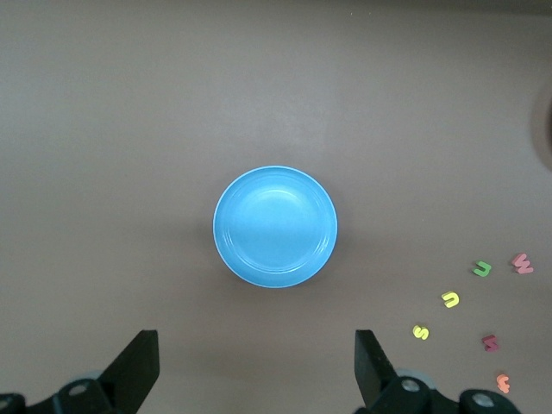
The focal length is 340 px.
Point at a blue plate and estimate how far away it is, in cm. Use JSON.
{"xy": [274, 222], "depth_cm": 54.8}
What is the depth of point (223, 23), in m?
0.518
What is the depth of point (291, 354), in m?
0.583
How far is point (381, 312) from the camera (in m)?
0.574
